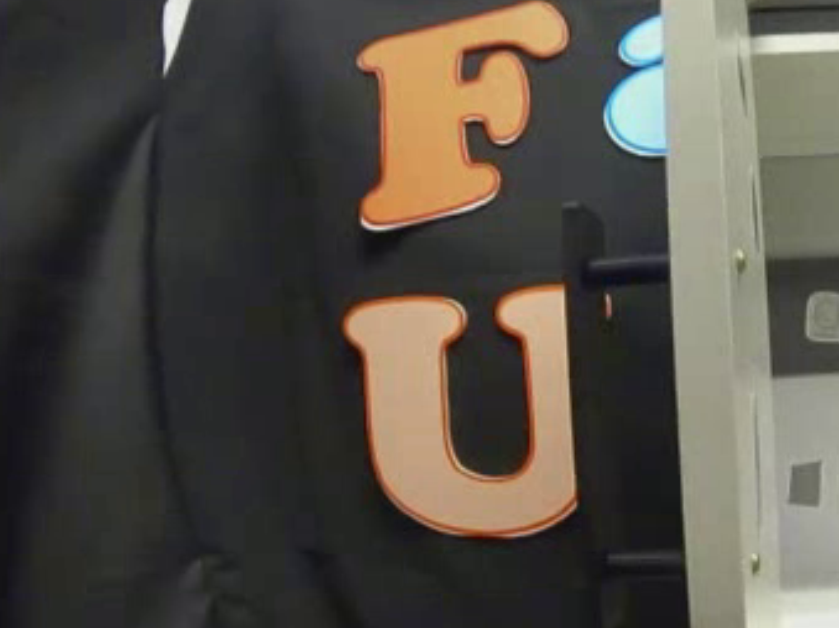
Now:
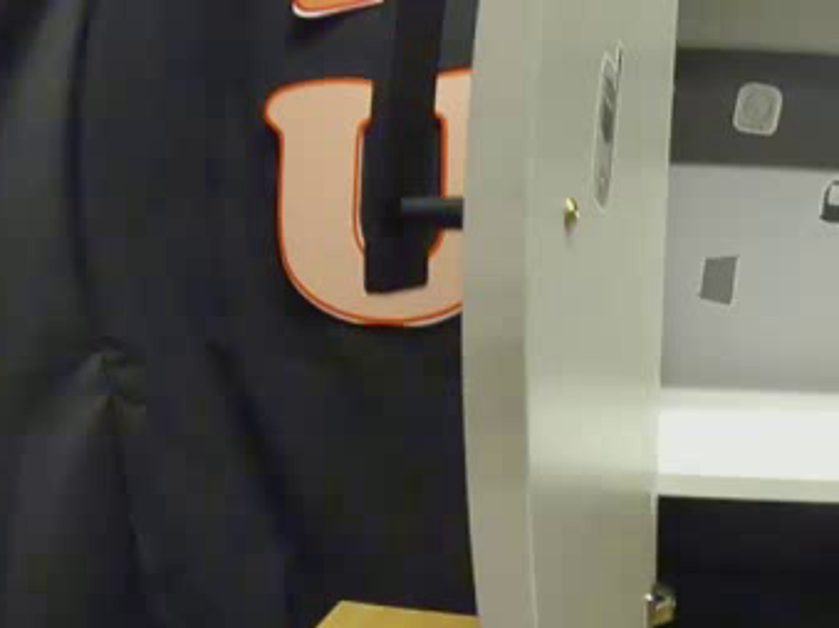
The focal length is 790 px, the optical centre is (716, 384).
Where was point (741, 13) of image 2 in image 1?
[803, 221]
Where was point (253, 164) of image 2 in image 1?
[335, 378]
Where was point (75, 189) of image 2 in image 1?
[156, 393]
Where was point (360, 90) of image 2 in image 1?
[439, 308]
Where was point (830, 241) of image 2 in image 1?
out of view
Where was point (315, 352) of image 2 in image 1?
[414, 560]
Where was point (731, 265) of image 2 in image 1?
[816, 470]
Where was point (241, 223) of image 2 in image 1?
[328, 435]
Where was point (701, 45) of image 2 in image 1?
[774, 259]
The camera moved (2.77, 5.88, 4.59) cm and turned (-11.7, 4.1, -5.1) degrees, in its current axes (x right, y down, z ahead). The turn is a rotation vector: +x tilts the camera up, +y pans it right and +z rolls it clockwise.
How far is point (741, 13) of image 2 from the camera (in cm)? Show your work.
In image 1: (803, 221)
Lens distortion: too large to triangulate
Depth ≈ 59.9 cm
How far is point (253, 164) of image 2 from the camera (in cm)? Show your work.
In image 1: (335, 378)
Lens distortion: too large to triangulate
Depth ≈ 75.0 cm
